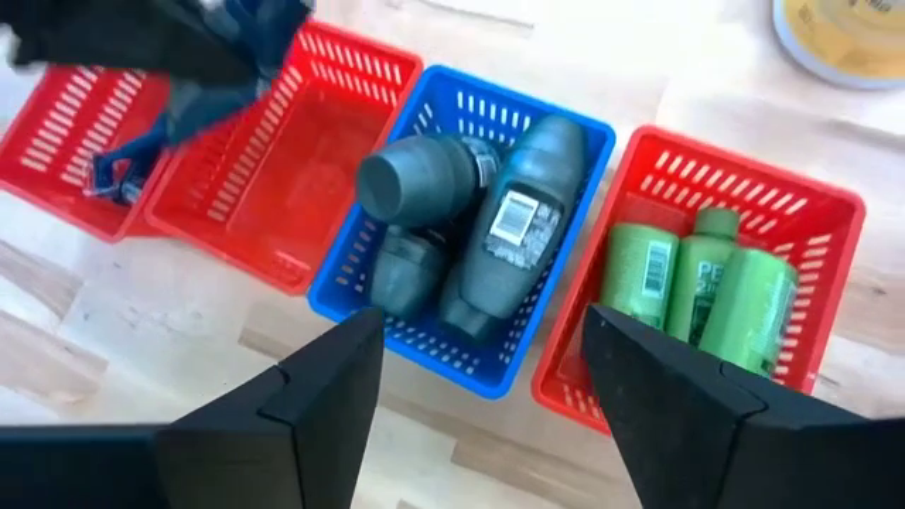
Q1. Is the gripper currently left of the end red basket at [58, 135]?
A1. no

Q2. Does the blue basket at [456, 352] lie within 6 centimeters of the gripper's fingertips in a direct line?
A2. no

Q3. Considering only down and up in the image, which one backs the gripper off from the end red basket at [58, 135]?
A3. down

